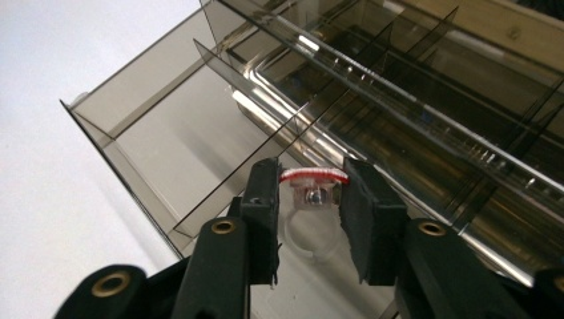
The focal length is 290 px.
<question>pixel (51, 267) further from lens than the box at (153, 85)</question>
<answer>yep</answer>
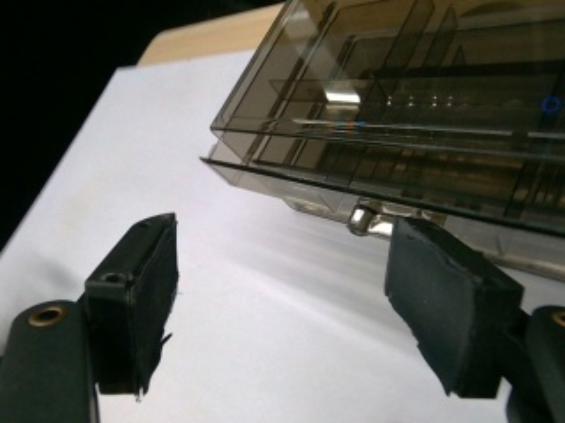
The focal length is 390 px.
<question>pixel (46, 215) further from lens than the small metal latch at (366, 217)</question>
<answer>yep</answer>
